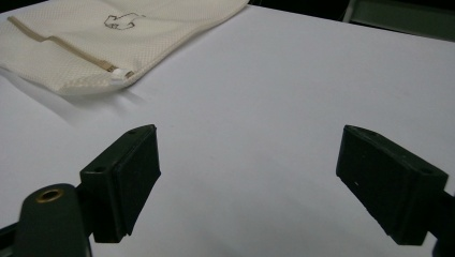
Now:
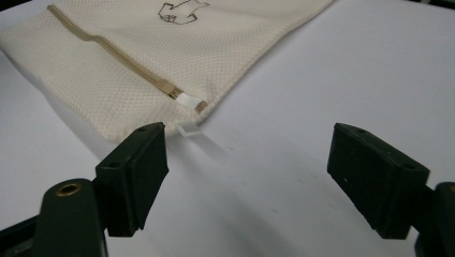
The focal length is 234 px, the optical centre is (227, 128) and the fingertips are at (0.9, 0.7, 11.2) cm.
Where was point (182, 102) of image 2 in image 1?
[116, 73]
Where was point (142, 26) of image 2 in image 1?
[89, 30]
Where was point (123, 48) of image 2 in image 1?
[73, 44]
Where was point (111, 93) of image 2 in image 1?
[61, 69]
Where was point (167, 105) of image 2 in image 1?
[104, 74]
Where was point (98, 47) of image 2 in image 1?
[52, 44]
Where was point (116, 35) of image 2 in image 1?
[67, 35]
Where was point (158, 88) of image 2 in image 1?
[99, 66]
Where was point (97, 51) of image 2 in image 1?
[51, 46]
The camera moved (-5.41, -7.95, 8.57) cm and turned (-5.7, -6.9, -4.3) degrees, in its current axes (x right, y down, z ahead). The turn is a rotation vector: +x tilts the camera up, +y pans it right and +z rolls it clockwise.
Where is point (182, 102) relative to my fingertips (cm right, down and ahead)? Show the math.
Match in image 1: (116, 73)
Lens distortion: small
Corrected for the turn = (116, 73) rotated by (5.7, 6.9, 4.3) degrees = (151, 44)
Shift in y = 44 - 102 = -58 px
Pixels from centre = 44 - 128 = -84 px
Depth = (focal length * move down - pixels from centre * move ahead) / shift = (234 * (-7.95) - (-84) * 8.57) / (-58) = (-1860.3 - (-719.88)) / (-58) = -1140.42 / (-58) = 19.7 cm
Right of the camera = (x - centre x) * depth / focal length = (182 - 227) * 19.7 / 234 = -3.8 cm
Down from the camera = (y - centre y) * depth / focal length = (102 - 128) * 19.7 / 234 = -2.2 cm
Offset = (right, down, depth) - fingertips = (-3.8, -2.2, 19.7) - (0.9, 0.7, 11.2) = (-4.7, -2.9, 8.5) cm
Between the fingers? no
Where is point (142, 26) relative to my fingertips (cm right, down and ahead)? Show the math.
Match in image 1: (89, 30)
Lens distortion: small
Corrected for the turn = (89, 30) rotated by (5.7, 6.9, 4.3) degrees = (127, -1)
Shift in y = -1 - 26 = -27 px
Pixels from centre = -1 - 128 = -129 px
Depth = (focal length * move down - pixels from centre * move ahead) / shift = (234 * (-7.95) - (-129) * 8.57) / (-27) = (-1860.3 - (-1105.53)) / (-27) = -754.77 / (-27) = 28.0 cm
Right of the camera = (x - centre x) * depth / focal length = (142 - 227) * 28.0 / 234 = -10.2 cm
Down from the camera = (y - centre y) * depth / focal length = (26 - 128) * 28.0 / 234 = -12.2 cm
Offset = (right, down, depth) - fingertips = (-10.2, -12.2, 28.0) - (0.9, 0.7, 11.2) = (-11.1, -12.9, 16.8) cm
Between the fingers? no
